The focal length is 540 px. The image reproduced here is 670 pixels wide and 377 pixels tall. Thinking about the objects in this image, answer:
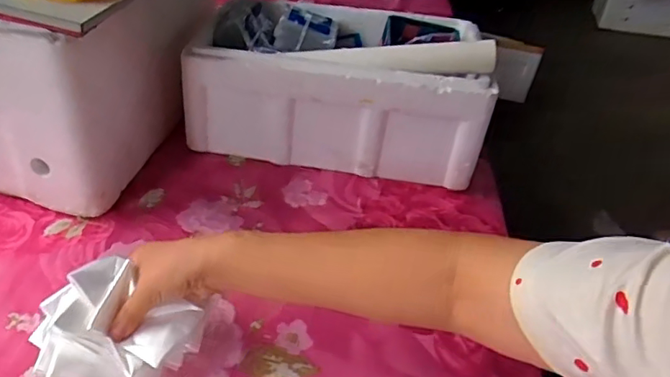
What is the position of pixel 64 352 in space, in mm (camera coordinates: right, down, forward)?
(-218, 133, 413)

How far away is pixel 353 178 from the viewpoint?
737 mm

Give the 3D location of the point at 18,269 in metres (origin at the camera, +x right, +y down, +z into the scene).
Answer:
(-0.339, 0.087, 0.542)

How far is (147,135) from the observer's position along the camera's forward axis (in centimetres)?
67.3

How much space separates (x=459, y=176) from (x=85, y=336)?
49.3cm

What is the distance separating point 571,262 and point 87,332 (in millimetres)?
357

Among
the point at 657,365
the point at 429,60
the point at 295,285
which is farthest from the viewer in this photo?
the point at 429,60

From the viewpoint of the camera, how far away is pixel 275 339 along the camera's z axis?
1.707 ft

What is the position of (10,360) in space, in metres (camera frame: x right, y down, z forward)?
(-0.296, 0.157, 0.463)

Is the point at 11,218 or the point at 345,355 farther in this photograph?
the point at 11,218

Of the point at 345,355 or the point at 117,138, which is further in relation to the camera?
the point at 117,138

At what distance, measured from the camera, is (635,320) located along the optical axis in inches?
11.25

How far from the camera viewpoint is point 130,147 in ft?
2.094

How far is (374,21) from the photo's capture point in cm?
84.8

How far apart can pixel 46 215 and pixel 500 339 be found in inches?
20.34

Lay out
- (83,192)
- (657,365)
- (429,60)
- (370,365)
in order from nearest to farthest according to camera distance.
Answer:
(657,365) → (370,365) → (83,192) → (429,60)

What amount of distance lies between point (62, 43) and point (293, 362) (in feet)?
1.226

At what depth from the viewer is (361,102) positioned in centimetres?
66.3

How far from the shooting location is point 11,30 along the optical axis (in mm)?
479

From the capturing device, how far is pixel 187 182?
68.9cm

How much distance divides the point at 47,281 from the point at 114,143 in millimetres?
171

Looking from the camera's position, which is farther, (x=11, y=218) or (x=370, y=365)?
(x=11, y=218)

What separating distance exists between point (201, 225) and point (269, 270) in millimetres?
228
